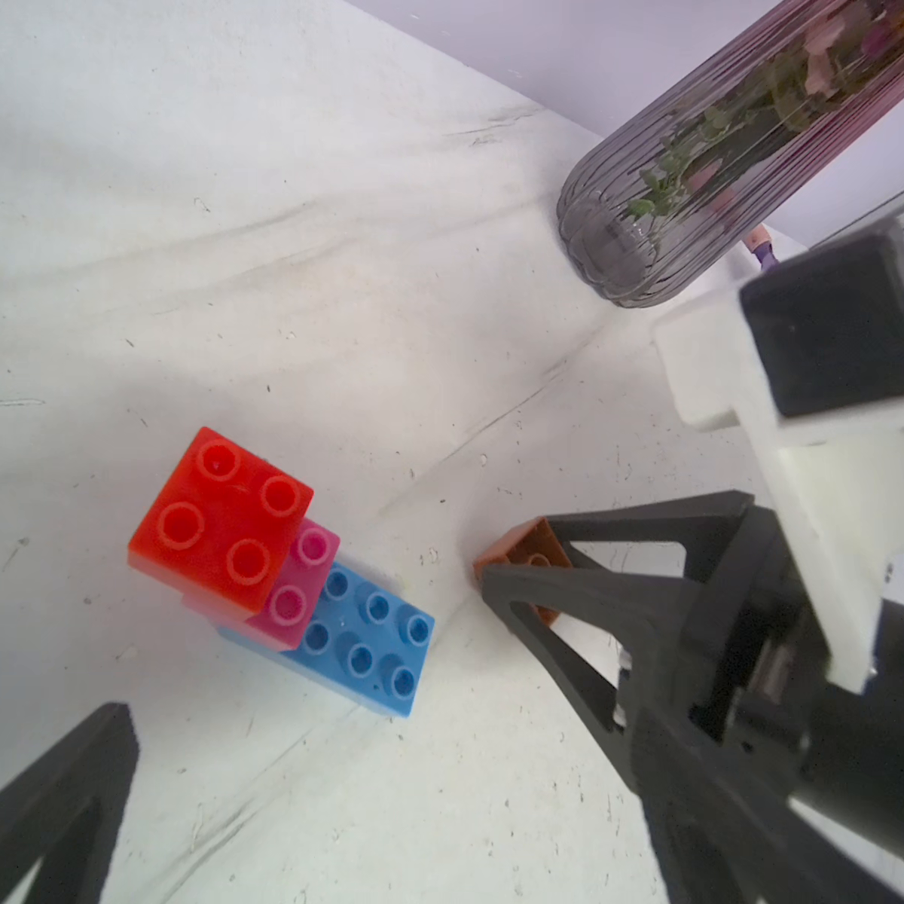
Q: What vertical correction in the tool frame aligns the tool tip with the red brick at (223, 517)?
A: Up 2.1 cm
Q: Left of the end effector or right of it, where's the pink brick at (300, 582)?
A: Left
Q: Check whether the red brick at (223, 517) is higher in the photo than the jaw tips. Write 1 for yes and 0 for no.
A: 1
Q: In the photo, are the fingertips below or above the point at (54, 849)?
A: Above
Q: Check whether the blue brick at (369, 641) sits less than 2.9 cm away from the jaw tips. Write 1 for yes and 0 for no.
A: 0
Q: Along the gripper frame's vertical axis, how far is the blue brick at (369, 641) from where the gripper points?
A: Down 4.0 cm
